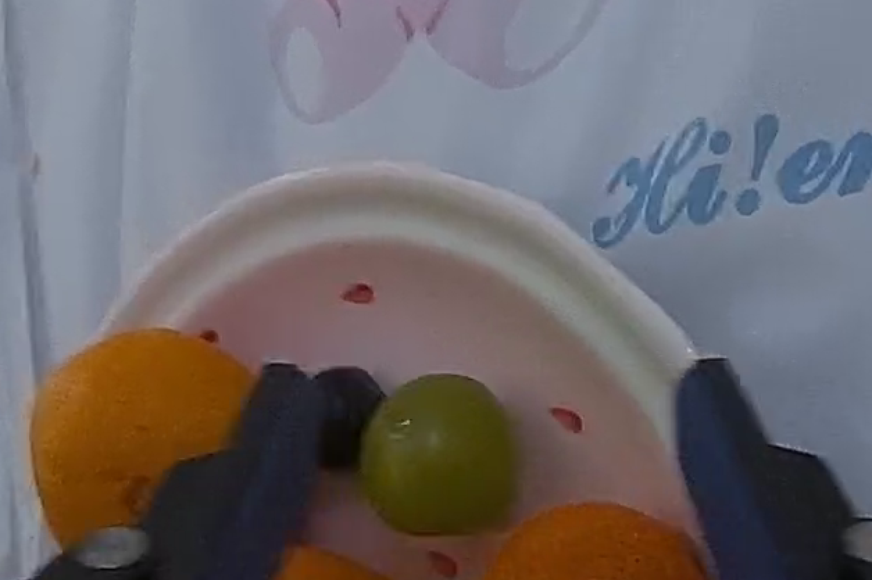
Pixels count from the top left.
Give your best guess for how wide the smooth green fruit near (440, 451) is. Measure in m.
It's about 0.031 metres across.

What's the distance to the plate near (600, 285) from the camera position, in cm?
The camera is 14.0 centimetres from the plate near (600, 285).

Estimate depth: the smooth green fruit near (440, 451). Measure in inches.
It's about 5.9 inches away.

